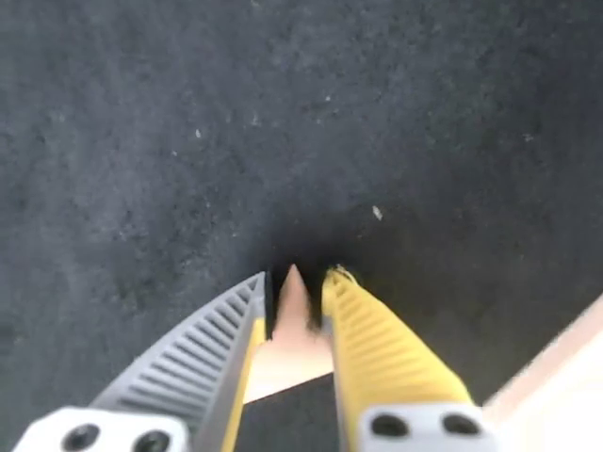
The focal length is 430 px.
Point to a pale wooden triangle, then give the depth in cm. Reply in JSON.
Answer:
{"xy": [293, 319], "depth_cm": 11.4}

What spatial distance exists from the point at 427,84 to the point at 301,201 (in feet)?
0.13

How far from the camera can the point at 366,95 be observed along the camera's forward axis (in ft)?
0.33

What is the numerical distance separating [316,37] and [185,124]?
0.117ft

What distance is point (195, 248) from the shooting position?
0.11 metres

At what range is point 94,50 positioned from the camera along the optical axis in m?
0.09

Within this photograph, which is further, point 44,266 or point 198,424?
point 44,266

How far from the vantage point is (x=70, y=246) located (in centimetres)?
11.1

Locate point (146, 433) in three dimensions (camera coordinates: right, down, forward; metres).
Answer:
(-0.023, 0.034, 0.070)

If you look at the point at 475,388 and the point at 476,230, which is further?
the point at 475,388

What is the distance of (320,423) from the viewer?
0.447 ft

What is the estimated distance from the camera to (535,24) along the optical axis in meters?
0.10

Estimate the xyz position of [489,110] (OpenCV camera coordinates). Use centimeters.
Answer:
(4.7, -2.6, 10.2)

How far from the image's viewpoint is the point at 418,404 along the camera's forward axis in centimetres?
7.8

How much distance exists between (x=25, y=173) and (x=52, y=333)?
46 millimetres

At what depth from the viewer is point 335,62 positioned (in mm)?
97

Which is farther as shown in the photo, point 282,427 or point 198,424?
point 282,427

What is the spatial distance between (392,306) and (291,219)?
0.127ft
